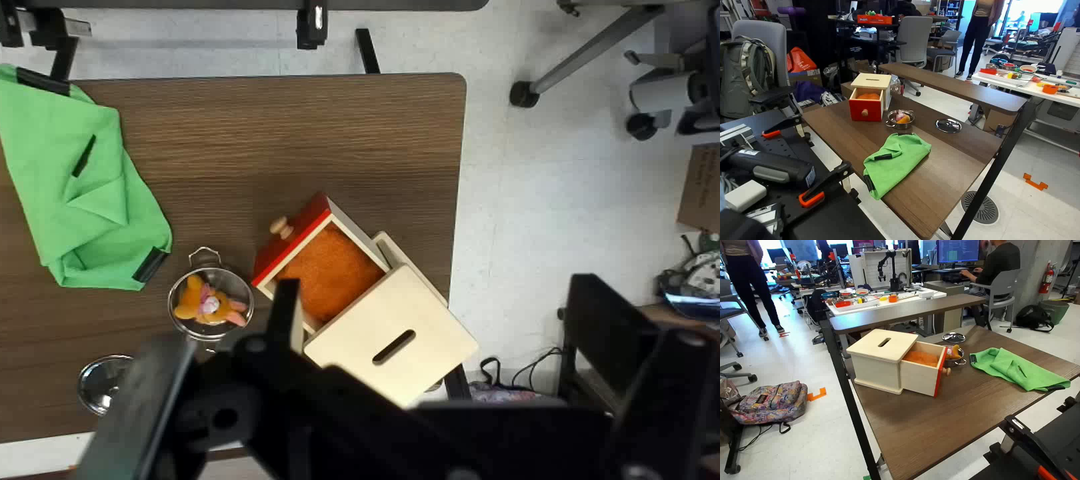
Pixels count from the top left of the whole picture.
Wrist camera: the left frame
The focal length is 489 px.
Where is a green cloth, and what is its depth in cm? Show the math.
Position in the image: (87, 205)
Edge pixels: (46, 77), (121, 291)
Size in pixels = √((121 − 46)² + (291 − 77)²) = 227 px
Real size ≈ 23.9 cm
Depth = focal length × real size / size in pixels = 489 × 23.9 / 227 = 51.5 cm
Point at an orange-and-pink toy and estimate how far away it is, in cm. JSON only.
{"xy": [201, 303], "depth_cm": 55.9}
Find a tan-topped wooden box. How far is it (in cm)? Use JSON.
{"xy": [381, 323], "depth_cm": 52.6}
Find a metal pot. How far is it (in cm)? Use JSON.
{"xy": [230, 283], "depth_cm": 58.6}
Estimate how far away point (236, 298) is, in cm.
59.0
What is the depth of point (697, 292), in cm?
144.6
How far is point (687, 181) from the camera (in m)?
1.421
